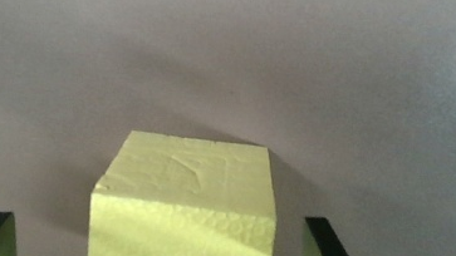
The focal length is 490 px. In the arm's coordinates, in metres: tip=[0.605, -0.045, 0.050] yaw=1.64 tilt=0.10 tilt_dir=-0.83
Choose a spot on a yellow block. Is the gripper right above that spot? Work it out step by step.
Yellow block: at (182, 242)
Spot straight below the gripper: (159, 241)
Gap right in the picture ≈ 0.009 m
Gap up in the picture ≈ 0.004 m
Picture right, in the arm's axes = (cos(yaw), sin(yaw)) = (cos(1.64), sin(1.64)) = (-0.069, 0.998)
Picture up, in the arm's axes = (-sin(yaw), cos(yaw)) = (-0.998, -0.069)
Move = gap right × picture right + gap up × picture up = 0.009 × (-0.069, 0.998) + 0.004 × (-0.998, -0.069) = (-0.005, 0.009) m
Target = tip + move = (0.605, -0.045) + (-0.005, 0.009) = (0.600, -0.036) m
Length of the move = √((-0.005)² + 0.009²) = 0.010 m
Lined up (within 0.02 m)? 0.010 < 0.02, so yes
